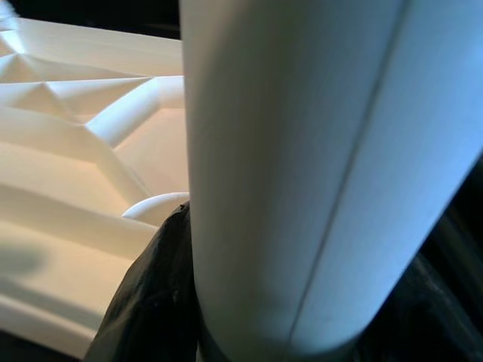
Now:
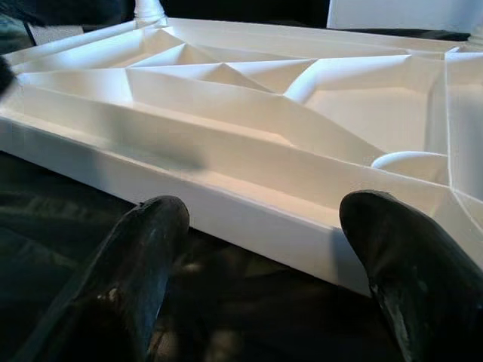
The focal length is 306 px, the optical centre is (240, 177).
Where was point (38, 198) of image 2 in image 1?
out of view
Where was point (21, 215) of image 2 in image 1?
out of view
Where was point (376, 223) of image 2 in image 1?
on the gripper
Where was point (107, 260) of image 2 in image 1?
on the gripper
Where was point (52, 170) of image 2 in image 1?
out of view
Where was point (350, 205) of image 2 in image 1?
on the gripper
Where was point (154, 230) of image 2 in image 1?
on the gripper
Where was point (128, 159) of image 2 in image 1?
out of view
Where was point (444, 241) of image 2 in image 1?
on the gripper
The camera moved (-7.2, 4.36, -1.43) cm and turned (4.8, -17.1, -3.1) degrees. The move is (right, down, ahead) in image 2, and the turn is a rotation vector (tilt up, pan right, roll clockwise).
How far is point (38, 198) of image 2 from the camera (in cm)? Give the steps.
Same point in image 1: out of view, so can't triangulate
Depth by eye ≈ 17.7 cm
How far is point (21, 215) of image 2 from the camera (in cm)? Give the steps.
Same point in image 1: out of view, so can't triangulate
Depth by eye ≈ 16.8 cm
